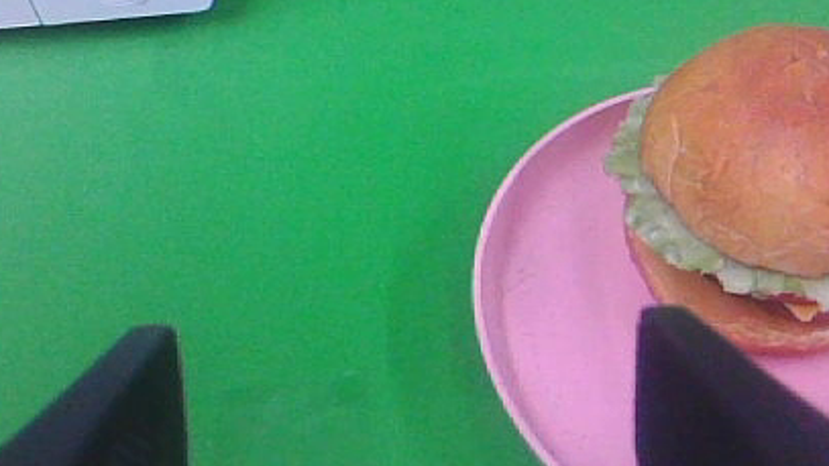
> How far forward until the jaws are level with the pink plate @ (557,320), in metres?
About 0.25 m, forward only.
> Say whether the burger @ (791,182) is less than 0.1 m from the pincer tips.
no
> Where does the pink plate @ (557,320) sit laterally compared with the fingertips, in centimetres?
7 cm to the right, approximately.
